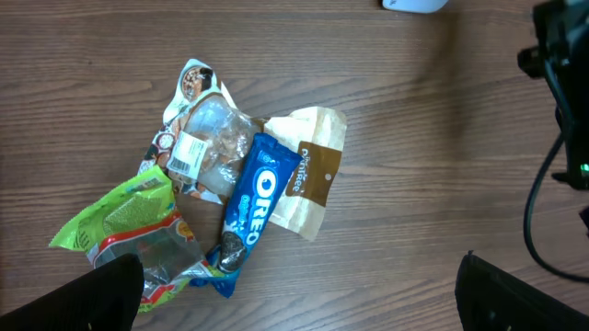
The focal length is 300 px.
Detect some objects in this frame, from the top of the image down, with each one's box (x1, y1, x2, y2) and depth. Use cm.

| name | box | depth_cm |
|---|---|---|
| brown paper snack packet | [263, 107, 347, 241] | 34.2 |
| blue Oreo cookie package | [207, 133, 302, 298] | 31.8 |
| green snack bag | [50, 166, 221, 312] | 31.6 |

